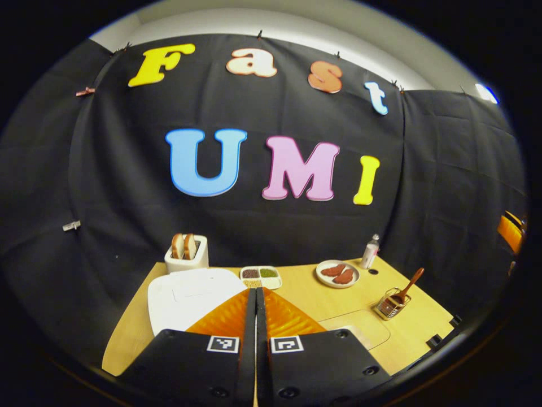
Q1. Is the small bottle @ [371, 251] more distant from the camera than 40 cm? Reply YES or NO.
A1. YES.

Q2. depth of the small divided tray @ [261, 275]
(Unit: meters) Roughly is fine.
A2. 0.70 m.

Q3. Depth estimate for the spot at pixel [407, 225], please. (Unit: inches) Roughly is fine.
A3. 34 in.

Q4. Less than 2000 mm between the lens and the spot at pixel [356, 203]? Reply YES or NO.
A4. YES.

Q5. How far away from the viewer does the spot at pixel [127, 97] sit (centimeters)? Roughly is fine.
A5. 49 cm.

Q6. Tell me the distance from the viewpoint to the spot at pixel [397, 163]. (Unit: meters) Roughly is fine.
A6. 0.87 m.

